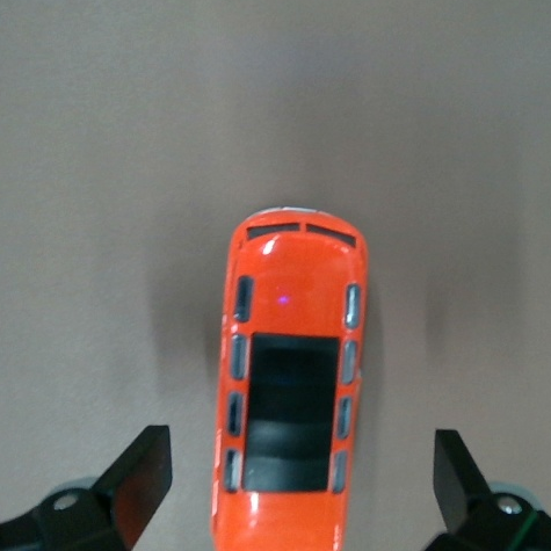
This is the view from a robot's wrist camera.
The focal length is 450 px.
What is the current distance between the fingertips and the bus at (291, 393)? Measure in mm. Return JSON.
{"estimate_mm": 18}
